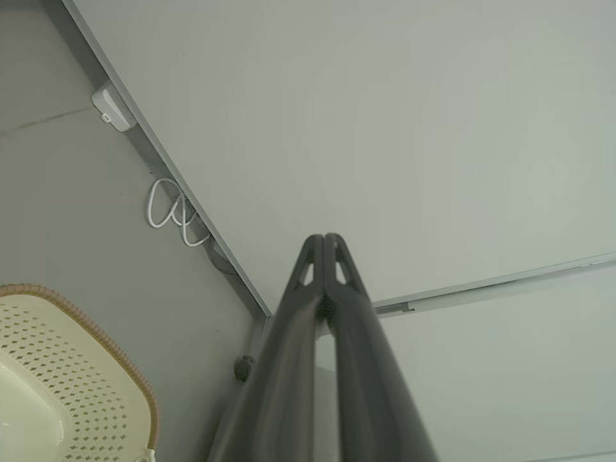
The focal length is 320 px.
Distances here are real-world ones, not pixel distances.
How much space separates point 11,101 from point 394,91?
2.192ft

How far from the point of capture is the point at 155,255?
2.410 feet

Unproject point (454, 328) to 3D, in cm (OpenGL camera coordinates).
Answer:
(44.9, -30.0, -93.0)

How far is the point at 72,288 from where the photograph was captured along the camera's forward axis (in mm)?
550

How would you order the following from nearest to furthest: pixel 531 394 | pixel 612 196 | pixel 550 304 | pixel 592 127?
1. pixel 592 127
2. pixel 612 196
3. pixel 550 304
4. pixel 531 394

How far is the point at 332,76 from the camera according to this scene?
0.596 meters

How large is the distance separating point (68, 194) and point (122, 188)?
121 millimetres

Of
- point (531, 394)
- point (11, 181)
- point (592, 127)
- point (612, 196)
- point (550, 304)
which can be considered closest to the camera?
point (11, 181)

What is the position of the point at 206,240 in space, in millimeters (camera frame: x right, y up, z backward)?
(-285, -27, -916)

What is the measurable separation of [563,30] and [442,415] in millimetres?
1294

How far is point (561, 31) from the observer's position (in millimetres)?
494

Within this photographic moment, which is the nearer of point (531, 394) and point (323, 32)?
point (323, 32)

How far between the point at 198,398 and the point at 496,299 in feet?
2.668

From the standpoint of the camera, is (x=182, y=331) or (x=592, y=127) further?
(x=182, y=331)

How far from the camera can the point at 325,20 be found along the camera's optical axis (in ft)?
1.791

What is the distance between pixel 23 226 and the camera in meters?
0.503

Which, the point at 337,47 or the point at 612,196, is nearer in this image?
the point at 337,47

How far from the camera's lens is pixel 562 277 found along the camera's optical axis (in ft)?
2.522

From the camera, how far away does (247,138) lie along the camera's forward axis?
0.689 meters

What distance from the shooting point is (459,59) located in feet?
1.793

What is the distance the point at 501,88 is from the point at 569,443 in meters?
1.530

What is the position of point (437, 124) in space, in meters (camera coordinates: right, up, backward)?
(0.266, 0.219, -0.617)

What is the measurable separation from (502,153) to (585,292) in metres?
0.500
